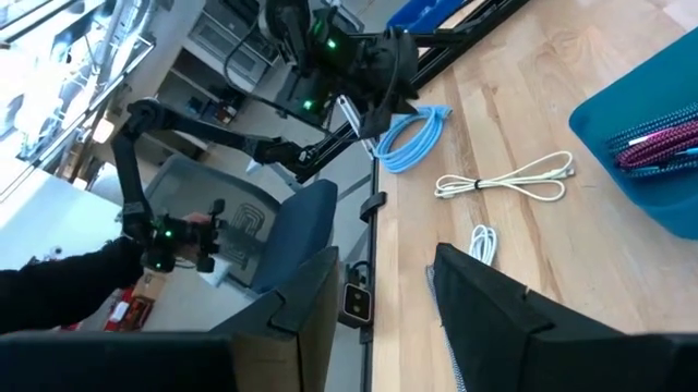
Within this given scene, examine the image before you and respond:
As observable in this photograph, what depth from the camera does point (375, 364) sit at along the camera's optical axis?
423 mm

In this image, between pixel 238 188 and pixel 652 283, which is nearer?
pixel 652 283

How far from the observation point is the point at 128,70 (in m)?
4.740

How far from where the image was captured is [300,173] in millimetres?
888

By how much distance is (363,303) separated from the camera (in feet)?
1.525

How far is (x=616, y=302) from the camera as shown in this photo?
269 millimetres

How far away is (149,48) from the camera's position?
15.481ft

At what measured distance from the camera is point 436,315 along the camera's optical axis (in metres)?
0.393

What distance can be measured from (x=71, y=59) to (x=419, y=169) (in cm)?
560.4

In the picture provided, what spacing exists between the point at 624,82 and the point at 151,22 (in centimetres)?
564.2

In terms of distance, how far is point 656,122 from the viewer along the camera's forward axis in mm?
293

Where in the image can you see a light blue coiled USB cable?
[413,136]

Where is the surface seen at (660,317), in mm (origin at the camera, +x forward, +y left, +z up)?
(245, -218, -83)

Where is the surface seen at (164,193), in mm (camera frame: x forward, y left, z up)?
(1529, 809, 25)

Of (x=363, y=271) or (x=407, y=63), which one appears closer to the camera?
(x=407, y=63)

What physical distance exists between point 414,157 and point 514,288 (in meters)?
0.488

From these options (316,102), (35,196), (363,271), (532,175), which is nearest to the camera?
(532,175)

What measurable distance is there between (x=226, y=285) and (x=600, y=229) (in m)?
1.289
